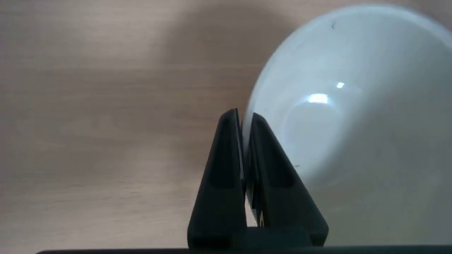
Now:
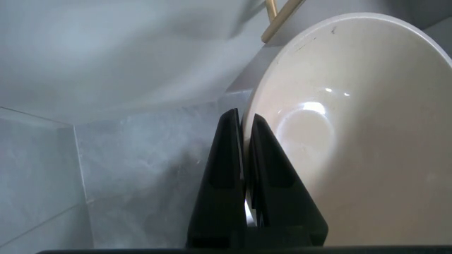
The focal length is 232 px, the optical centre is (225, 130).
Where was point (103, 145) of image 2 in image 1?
hidden
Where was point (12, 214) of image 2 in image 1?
out of view
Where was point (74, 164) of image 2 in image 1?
hidden
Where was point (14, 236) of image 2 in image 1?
out of view
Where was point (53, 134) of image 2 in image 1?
hidden
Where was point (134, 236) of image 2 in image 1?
out of view
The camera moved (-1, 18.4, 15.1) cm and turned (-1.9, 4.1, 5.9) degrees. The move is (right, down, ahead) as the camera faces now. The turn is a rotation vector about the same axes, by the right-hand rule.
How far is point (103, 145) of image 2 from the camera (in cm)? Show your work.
Match in image 1: hidden, so can't triangulate
Depth by eye ≈ 70.3 cm
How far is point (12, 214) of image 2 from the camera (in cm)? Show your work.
Match in image 1: out of view, so can't triangulate
Depth by eye ≈ 39.7 cm
